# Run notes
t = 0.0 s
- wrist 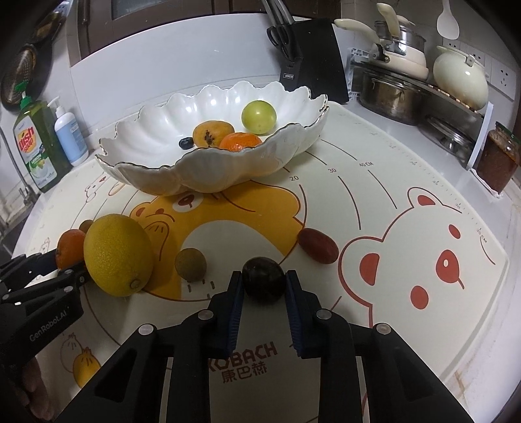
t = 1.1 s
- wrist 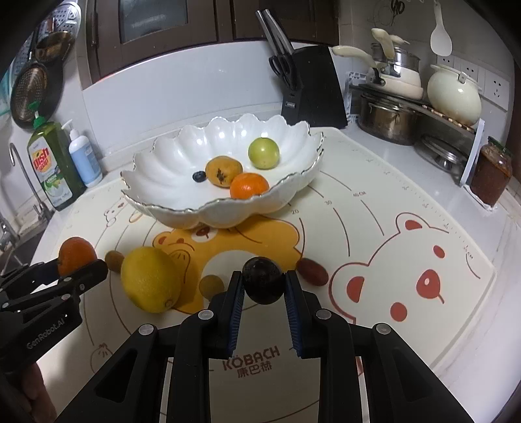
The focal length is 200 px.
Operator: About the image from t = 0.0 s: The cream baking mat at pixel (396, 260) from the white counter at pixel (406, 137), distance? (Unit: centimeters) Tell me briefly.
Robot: Somewhere around 33.6 cm.
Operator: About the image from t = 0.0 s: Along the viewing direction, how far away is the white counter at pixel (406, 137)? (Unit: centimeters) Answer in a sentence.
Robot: The white counter at pixel (406, 137) sits about 31.2 cm away.
